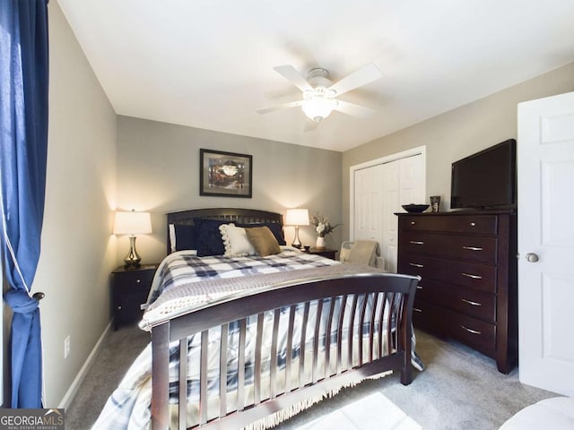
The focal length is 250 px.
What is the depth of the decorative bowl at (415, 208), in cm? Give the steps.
Edge pixels: (401, 205), (430, 205)
True size ~ 32.5 cm
Apparent size = 430 - 401 = 29 px
Distance from the camera = focal length * true size / apparent size = 250 * 32.5 / 29 = 280.2 cm
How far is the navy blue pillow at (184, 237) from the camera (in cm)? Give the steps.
Edge pixels: (184, 224), (184, 250)
True size ~ 32.3 cm
Apparent size = 250 - 224 = 26 px
Distance from the camera = focal length * true size / apparent size = 250 * 32.3 / 26 = 310.6 cm
